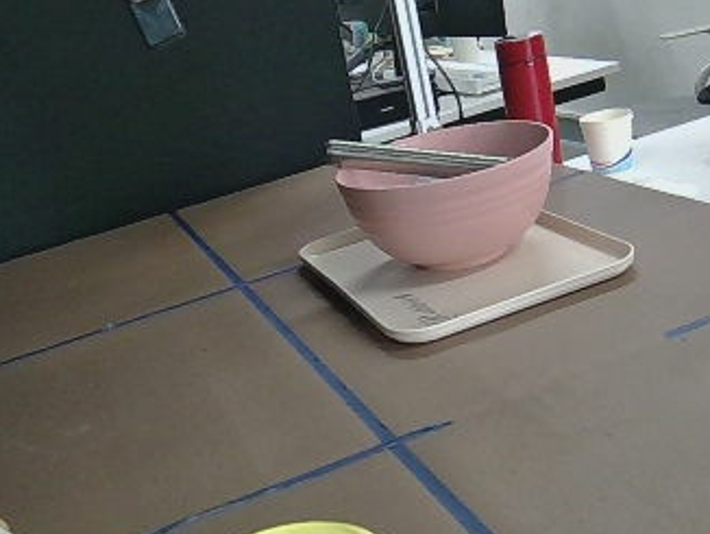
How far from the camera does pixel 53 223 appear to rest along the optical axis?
1.310m

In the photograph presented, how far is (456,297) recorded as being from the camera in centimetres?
83.4

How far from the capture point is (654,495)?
52.1cm

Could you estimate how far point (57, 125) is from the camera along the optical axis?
128.4cm

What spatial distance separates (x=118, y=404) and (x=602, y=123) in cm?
85.2

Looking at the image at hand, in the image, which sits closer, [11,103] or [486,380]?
[486,380]

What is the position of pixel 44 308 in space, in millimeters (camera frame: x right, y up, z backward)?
(-330, -44, -1068)

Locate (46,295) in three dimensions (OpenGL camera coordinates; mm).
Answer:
(-343, -32, -1119)

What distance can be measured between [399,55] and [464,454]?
91.9 centimetres

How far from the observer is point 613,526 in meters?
0.503

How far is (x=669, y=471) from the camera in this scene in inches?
21.13

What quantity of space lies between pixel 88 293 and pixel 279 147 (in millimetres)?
406

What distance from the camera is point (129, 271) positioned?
1.132 metres

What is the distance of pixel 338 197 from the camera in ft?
4.084

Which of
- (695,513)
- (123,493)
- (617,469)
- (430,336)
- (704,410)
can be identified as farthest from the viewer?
(430,336)

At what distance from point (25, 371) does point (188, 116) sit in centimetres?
53.4

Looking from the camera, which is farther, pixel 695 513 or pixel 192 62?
pixel 192 62

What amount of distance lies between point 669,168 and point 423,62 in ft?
1.224

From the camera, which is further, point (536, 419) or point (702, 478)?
point (536, 419)

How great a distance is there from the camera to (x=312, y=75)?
1393mm

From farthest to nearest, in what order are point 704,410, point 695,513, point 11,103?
point 11,103 > point 704,410 > point 695,513

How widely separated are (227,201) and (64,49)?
282mm

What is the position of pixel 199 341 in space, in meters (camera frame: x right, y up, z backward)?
(-0.136, -0.065, -0.876)
